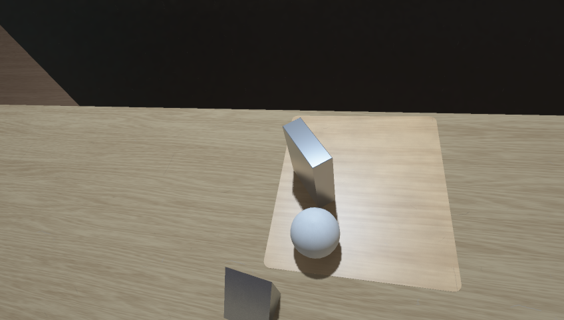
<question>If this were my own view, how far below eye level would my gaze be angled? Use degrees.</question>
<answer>53</answer>
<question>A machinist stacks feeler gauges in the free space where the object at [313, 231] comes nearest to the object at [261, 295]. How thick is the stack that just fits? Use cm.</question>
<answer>5.3</answer>
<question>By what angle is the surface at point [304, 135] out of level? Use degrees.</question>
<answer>0</answer>
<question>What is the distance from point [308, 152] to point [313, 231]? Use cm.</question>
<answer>9.9</answer>
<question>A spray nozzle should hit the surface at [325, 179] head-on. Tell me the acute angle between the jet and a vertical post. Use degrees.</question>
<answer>90</answer>
